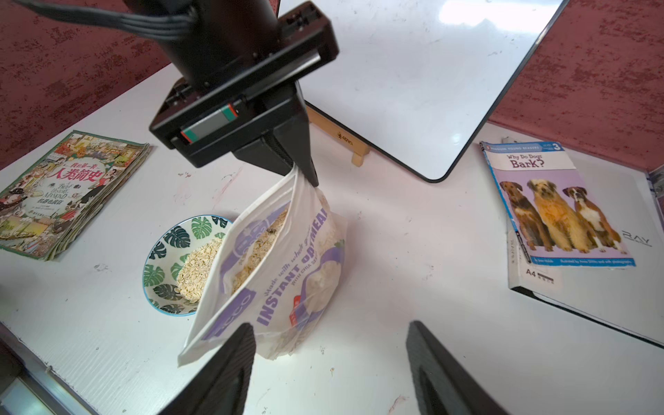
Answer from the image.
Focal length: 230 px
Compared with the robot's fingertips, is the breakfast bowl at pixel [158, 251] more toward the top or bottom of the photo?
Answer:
Top
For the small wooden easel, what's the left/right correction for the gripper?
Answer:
Right 42 millimetres
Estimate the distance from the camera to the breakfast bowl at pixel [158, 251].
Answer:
Around 303 millimetres
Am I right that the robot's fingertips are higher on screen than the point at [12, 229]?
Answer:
No
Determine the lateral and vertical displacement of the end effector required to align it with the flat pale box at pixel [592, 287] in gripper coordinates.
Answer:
Right 369 millimetres; down 157 millimetres
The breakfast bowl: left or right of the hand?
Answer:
Left
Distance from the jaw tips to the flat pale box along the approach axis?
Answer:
Around 183 millimetres
